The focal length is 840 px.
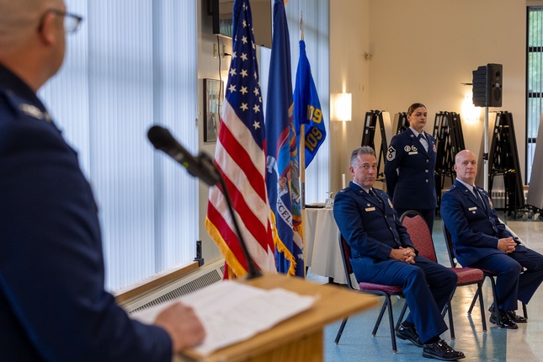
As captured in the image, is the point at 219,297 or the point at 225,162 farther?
the point at 225,162

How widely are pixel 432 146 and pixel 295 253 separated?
3.84 meters

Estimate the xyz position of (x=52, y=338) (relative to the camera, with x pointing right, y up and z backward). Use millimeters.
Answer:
(-317, -228, -1195)

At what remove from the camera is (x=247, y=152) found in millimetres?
4571

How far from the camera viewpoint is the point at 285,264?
5241 mm

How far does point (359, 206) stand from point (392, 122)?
411 inches

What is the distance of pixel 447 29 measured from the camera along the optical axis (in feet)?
51.5

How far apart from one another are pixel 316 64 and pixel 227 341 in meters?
10.4

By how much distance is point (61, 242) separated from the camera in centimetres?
119

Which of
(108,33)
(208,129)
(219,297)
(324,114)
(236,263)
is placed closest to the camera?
(219,297)

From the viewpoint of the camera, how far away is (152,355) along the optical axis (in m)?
1.28

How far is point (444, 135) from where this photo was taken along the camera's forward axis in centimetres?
1492

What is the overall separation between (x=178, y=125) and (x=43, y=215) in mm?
5512

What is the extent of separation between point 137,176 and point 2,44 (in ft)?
14.8

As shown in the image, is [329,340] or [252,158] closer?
[252,158]

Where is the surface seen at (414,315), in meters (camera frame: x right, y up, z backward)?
(0.95, -0.89, -5.53)

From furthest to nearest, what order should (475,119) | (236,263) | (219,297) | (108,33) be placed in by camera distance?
(475,119), (108,33), (236,263), (219,297)

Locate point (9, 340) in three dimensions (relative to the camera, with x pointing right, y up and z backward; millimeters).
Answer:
(-391, -238, -1231)

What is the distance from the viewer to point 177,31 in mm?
6623

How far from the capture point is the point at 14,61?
1321mm

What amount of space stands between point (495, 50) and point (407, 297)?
36.4ft

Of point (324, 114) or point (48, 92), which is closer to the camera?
point (48, 92)

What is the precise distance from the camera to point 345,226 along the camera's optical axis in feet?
18.8
